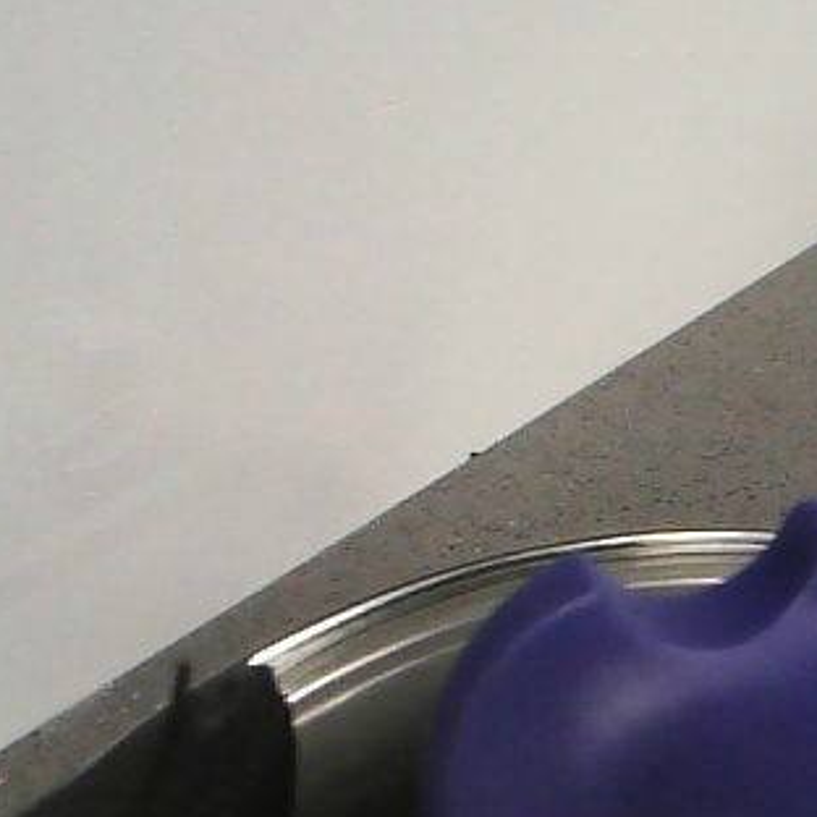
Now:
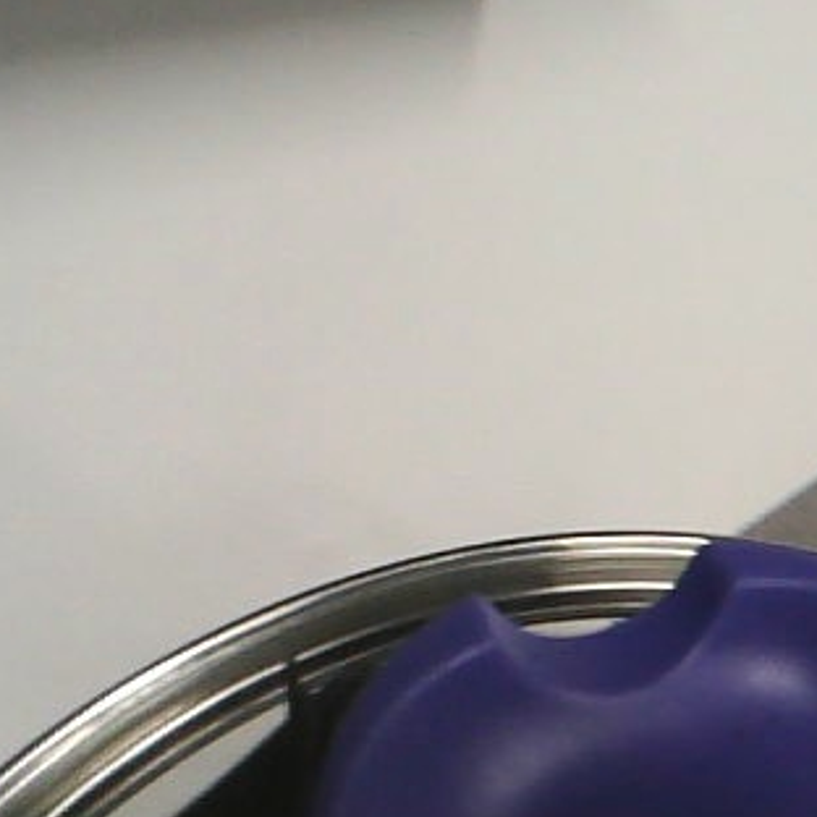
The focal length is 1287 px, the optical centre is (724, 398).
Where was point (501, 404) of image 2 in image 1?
[335, 193]
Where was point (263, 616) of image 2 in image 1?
moved
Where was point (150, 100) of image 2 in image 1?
out of view
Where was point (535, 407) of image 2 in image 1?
[378, 201]
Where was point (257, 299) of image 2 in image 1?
[6, 23]
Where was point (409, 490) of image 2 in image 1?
[223, 290]
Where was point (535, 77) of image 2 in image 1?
out of view
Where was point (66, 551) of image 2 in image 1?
out of view
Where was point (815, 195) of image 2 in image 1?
out of view
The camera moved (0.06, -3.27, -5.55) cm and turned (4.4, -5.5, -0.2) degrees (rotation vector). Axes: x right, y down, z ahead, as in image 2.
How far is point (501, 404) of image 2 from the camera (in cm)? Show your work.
In image 1: (335, 193)
Lens distortion: small
With the camera's turn undone = (335, 193) rotated by (-4.4, 5.5, 0.2) degrees = (470, 296)
Shift in y = 296 - 404 = -108 px
Pixels from centre = 296 - 398 = -102 px
Depth = (focal length · move down - pixels from centre · move ahead) / shift = (1287 · (-3.27) - (-102) · (-5.55)) / (-108) = (-4208.49 - 566.1) / (-108) = -4774.59 / (-108) = 44.2 cm
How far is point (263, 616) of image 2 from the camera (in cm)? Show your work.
In image 1: it moved, so can't triangulate
Depth by eye ≈ 19.0 cm
